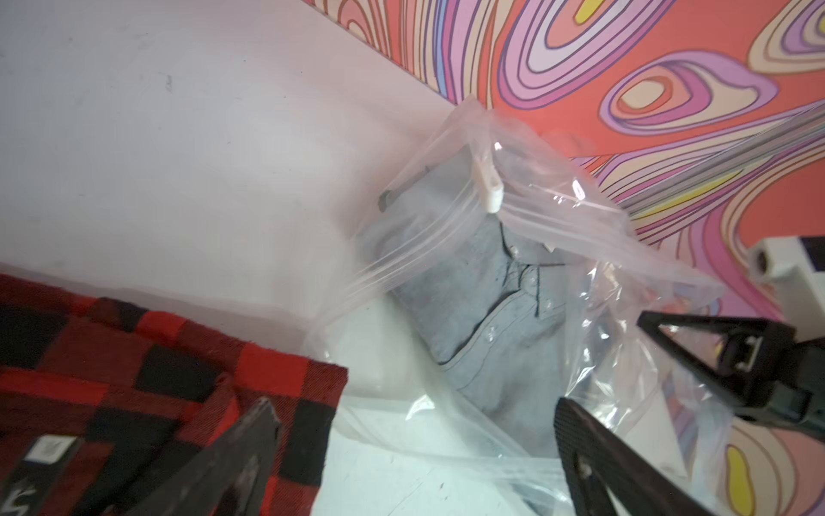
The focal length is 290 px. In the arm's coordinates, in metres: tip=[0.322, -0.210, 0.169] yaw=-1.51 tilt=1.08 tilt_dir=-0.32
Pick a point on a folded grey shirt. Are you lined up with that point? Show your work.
Folded grey shirt: at (499, 340)
Going straight down, the gripper lands at: (314, 417)
Gap right in the picture ≈ 0.146 m
Gap up in the picture ≈ 0.054 m
Picture right, in the arm's axes = (cos(yaw), sin(yaw)) = (cos(-1.51), sin(-1.51)) = (0.061, -0.998)
Picture up, in the arm's axes = (-sin(yaw), cos(yaw)) = (0.998, 0.061)
Move = gap right * picture right + gap up * picture up = 0.146 * (0.061, -0.998) + 0.054 * (0.998, 0.061) = (0.063, -0.142) m
New position = tip + move = (0.322, -0.210) + (0.063, -0.142) = (0.385, -0.352) m
Length of the move = sqrt(0.063^2 + (-0.142)^2) = 0.155 m
Lined up (within 0.02 m)? 0.155 >= 0.02, so no
